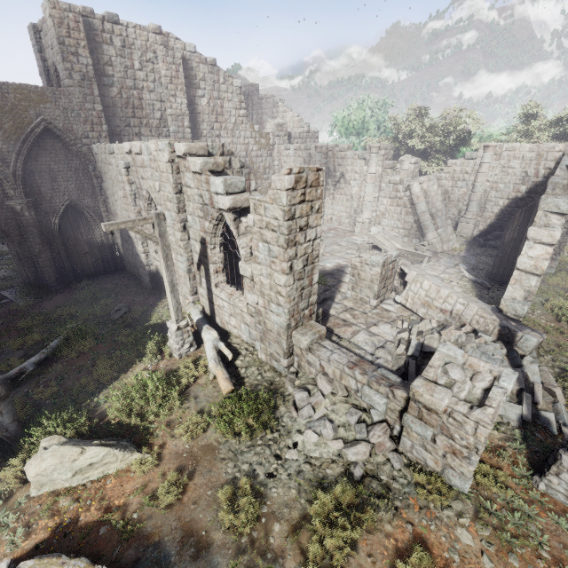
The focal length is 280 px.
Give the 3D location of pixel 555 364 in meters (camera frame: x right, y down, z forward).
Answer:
(8.06, 2.39, 8.44)

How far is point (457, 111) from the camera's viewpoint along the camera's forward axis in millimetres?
25938

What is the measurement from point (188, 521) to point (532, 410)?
8.05 metres

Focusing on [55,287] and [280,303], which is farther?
[55,287]

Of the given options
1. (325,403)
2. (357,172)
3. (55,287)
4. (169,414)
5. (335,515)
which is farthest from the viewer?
(357,172)

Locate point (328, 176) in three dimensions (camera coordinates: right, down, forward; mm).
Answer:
(3492, -8401, 22125)

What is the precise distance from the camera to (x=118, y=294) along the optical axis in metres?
15.0

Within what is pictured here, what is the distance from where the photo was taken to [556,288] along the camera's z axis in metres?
12.4

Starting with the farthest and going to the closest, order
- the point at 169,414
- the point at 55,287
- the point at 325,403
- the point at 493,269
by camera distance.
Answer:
the point at 55,287
the point at 493,269
the point at 169,414
the point at 325,403

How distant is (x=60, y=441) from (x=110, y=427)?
129cm

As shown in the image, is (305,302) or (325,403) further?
(305,302)

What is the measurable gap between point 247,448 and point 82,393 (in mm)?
5409

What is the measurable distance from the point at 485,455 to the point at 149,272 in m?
14.8

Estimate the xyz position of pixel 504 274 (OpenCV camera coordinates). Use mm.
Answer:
(10235, -432, 13180)

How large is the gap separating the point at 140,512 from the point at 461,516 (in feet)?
19.3

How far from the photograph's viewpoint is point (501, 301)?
9633 mm

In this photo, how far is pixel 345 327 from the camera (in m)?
10.2

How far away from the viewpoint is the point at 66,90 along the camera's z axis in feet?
46.9

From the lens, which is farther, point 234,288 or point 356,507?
point 234,288

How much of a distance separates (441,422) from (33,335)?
14012mm

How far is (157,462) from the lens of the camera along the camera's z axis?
20.2 ft

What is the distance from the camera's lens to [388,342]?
9484mm

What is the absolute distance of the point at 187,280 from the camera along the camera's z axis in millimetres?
11297
